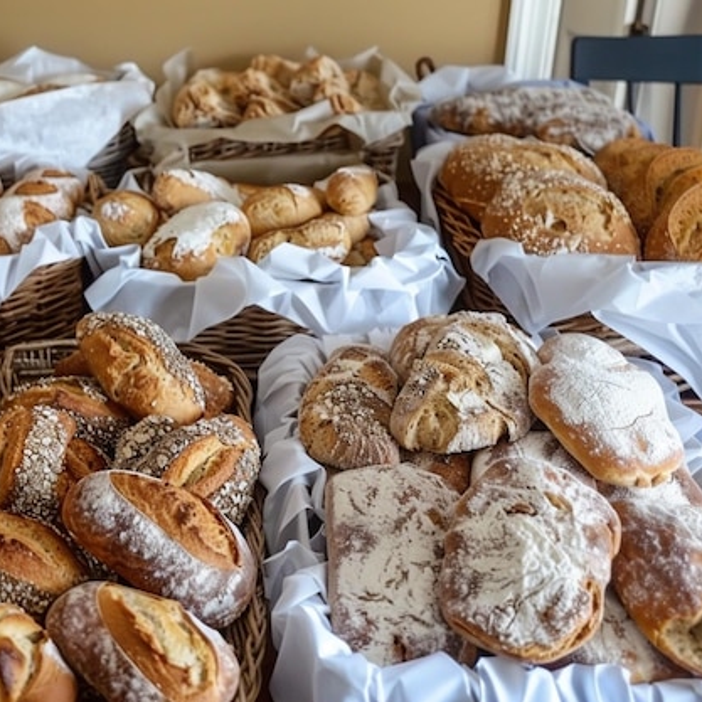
What's the actual width across the flour dusted bread @ x=527, y=561?
A. 0.13m
B. 0.06m
C. 0.19m
D. 0.09m
Answer: A
What's the z-distance of the white cloth liner @ x=290, y=281 from the camera?
A. 0.80m
B. 1.45m
C. 2.62m
Answer: B
Compute the depth of the wicker basket @ x=585, y=324 in camera coordinates.
A. 4.51m
B. 0.78m
C. 2.52m
D. 1.40m
Answer: D
